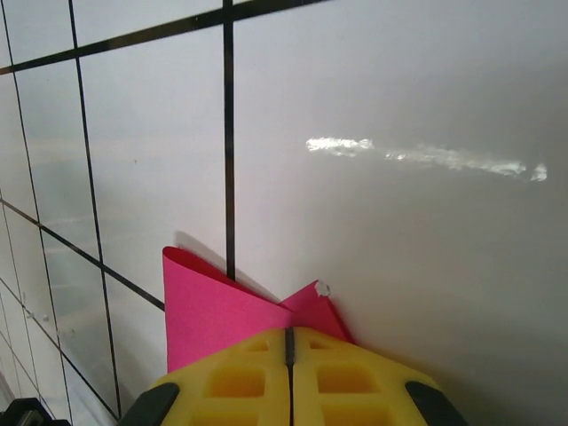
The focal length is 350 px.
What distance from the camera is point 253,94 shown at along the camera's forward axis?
88 mm

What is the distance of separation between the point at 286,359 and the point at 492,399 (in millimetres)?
39

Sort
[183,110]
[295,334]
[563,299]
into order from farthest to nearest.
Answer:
1. [183,110]
2. [295,334]
3. [563,299]

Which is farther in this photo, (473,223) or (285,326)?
(285,326)

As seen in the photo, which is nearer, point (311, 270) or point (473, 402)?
point (473, 402)

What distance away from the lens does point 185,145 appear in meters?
0.111

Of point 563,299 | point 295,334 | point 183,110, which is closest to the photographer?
point 563,299

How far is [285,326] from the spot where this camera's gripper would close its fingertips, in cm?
0.5

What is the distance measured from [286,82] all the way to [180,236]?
68 mm

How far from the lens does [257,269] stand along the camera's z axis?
0.100 metres

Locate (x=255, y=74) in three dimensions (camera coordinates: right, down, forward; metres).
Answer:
(-0.007, -0.035, 0.087)

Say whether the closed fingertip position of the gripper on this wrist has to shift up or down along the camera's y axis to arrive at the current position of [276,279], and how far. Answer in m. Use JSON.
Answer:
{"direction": "up", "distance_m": 0.017}

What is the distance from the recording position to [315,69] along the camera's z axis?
0.075m

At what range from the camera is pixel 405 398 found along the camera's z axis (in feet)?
0.189

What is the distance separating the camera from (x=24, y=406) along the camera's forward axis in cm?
17.5

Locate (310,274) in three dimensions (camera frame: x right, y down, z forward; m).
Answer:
(0.007, 0.014, 0.087)

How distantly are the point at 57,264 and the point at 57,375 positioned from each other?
0.124 metres

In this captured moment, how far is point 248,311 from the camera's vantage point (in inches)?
4.01

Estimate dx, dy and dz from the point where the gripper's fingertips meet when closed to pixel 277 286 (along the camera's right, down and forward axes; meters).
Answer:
(-0.004, -0.015, 0.003)

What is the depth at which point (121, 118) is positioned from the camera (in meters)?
0.135

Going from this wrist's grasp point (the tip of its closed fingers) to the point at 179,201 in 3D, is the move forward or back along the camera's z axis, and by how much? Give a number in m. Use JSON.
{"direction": "forward", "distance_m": 0.026}

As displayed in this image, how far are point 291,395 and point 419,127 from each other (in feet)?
0.175

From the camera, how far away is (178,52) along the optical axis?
0.344 feet

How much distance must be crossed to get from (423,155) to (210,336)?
8.9 centimetres

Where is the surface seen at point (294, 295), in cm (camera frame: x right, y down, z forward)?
(0.3, 2.1, 9.2)

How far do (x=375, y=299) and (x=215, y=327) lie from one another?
60 mm

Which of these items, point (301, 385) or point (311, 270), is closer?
point (301, 385)
